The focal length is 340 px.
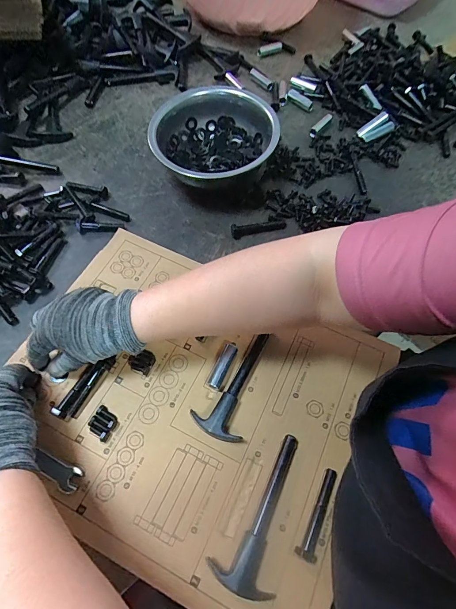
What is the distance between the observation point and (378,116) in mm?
554

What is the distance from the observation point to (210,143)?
0.53 m

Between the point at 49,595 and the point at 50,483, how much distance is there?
147 millimetres

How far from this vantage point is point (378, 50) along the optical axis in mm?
686

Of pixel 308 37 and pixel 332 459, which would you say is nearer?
pixel 332 459

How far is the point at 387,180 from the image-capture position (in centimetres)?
52.2

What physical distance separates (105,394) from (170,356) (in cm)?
7.6

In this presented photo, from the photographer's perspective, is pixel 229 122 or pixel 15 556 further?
pixel 229 122

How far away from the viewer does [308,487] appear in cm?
31.9

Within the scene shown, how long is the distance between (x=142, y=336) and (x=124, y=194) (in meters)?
0.27

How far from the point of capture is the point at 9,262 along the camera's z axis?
40.1cm

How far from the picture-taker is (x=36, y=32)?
528 mm

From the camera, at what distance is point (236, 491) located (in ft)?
1.03

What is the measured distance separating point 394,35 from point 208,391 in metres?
0.85

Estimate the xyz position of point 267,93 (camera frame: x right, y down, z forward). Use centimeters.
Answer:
(7.0, -37.6, 60.3)

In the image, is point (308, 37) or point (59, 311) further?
point (308, 37)

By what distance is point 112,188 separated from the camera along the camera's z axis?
49.7 cm

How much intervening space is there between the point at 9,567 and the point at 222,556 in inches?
6.70

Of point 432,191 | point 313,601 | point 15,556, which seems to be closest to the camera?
point 15,556

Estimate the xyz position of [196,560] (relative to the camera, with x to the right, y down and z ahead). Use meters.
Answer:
(-0.027, 0.218, 0.289)

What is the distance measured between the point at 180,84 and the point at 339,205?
379 millimetres

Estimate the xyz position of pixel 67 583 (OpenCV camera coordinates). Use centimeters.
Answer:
(-9.1, 15.9, 19.3)

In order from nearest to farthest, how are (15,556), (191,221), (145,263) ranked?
(15,556)
(145,263)
(191,221)
